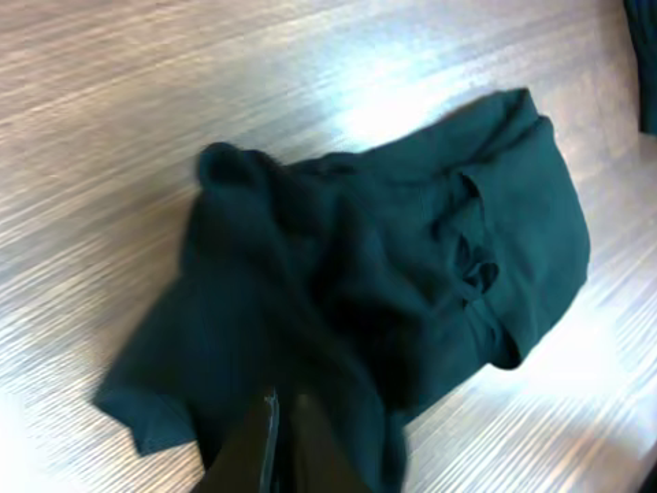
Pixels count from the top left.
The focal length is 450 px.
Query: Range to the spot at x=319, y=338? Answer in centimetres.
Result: ~26.0 centimetres
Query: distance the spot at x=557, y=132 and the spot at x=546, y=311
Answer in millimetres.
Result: ~173 millimetres
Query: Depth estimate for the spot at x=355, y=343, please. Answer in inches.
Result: ~10.9 inches
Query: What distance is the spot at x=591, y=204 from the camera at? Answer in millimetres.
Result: ~468 millimetres
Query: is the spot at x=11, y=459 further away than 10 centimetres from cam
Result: Yes
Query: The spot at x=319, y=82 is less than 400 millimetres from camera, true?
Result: Yes
